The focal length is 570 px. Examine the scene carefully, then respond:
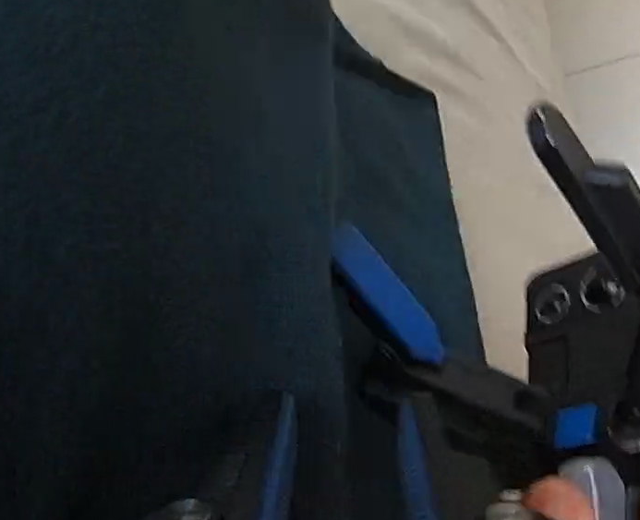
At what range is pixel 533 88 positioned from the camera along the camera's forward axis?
644 mm

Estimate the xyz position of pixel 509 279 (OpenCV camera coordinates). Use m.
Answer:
(0.144, 0.015, 0.416)

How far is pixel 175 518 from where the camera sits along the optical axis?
0.245 ft

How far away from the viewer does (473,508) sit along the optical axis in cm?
7.8

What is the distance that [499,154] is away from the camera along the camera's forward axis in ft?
1.508

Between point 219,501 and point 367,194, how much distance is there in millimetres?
173

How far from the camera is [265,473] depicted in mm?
88

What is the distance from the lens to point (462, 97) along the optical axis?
16.07 inches

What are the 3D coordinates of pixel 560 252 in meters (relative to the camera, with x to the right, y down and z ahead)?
(0.265, -0.008, 0.588)

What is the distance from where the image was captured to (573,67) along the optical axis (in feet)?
5.295

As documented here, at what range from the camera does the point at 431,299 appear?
255 millimetres

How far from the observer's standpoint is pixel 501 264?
40.6cm

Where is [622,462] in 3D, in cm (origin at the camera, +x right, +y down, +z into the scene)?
(9.8, 6.6, 15.7)
